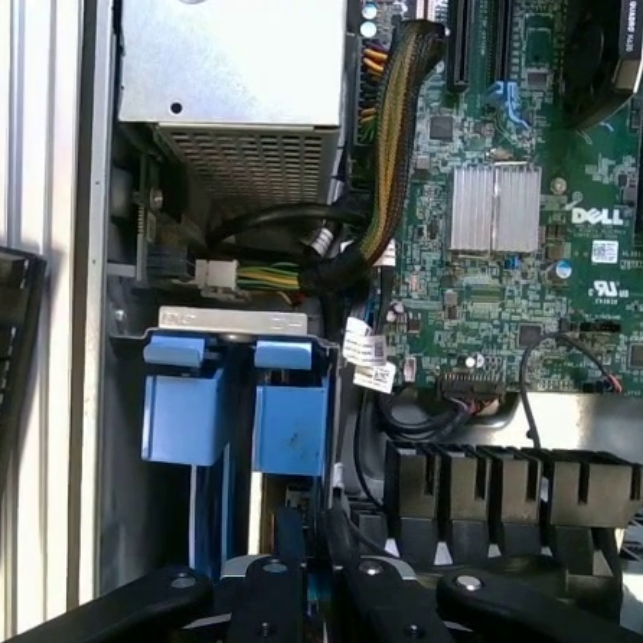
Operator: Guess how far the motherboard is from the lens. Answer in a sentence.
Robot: The camera's distance to the motherboard comes out to 0.296 m.
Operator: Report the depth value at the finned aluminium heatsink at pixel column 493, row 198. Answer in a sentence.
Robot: From the viewpoint of this photo, the finned aluminium heatsink at pixel column 493, row 198 is 0.289 m away.
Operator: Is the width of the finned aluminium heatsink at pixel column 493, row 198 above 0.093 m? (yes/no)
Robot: no
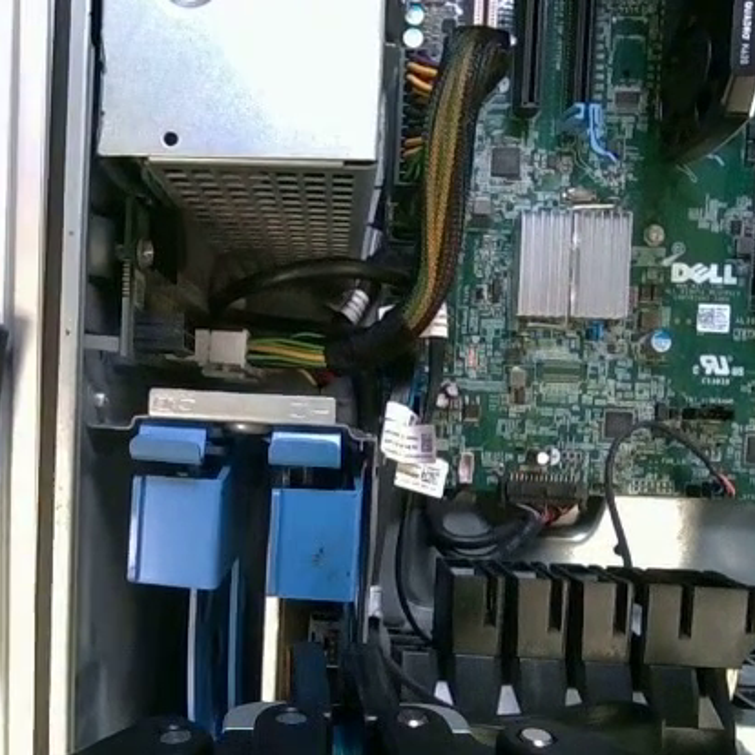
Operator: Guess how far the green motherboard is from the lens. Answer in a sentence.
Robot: The camera's distance to the green motherboard comes out to 0.294 m.
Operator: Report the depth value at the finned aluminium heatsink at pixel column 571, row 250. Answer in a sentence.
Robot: From the viewpoint of this photo, the finned aluminium heatsink at pixel column 571, row 250 is 0.289 m away.
